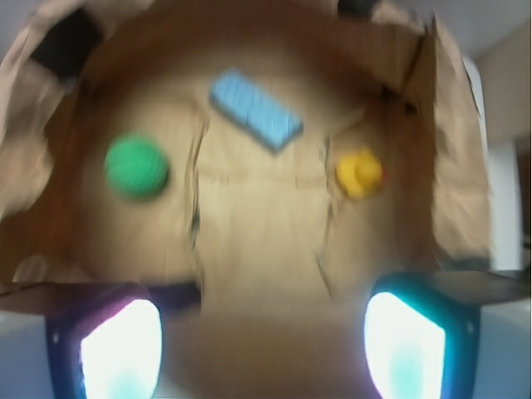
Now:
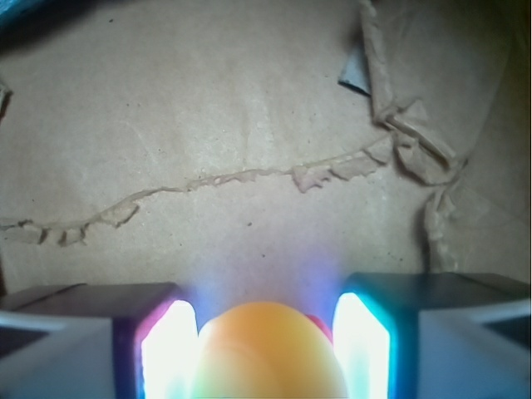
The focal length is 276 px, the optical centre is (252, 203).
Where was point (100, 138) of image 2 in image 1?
[236, 154]
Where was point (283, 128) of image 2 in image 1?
[295, 166]
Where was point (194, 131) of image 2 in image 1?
[267, 160]
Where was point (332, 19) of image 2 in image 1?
[322, 132]
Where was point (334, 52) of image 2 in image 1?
[319, 144]
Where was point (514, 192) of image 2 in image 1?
[365, 206]
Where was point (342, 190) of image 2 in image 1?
[308, 190]
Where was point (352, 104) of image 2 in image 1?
[319, 164]
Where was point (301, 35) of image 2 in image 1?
[310, 135]
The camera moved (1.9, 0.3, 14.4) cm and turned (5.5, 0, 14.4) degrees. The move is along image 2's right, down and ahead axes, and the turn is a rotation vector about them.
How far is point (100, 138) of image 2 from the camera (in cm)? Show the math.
Same point in image 1: (236, 154)
Lens distortion: small
Without the rotation = (236, 154) rotated by (-5.5, 0, -14.4) degrees = (228, 186)
Shift in x = 228 - 100 = 128 px
Pixels from centre = 228 - 252 = -24 px
Depth = (focal length * move right - pixels from centre * move ahead) / shift = (276 * 1.9 - (-24) * 14.4) / 128 = (524.4 - (-345.6)) / 128 = 870 / 128 = 6.8 cm
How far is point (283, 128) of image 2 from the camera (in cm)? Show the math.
Same point in image 1: (295, 166)
Lens distortion: small
Without the rotation = (295, 166) rotated by (-5.5, 0, -14.4) degrees = (287, 183)
Shift in y = 183 - 128 = 55 px
Pixels from centre = 183 - 203 = -20 px
Depth = (focal length * move down - pixels from centre * move ahead) / shift = (276 * 0.3 - (-20) * 14.4) / 55 = (82.8 - (-288)) / 55 = 370.8 / 55 = 6.7 cm
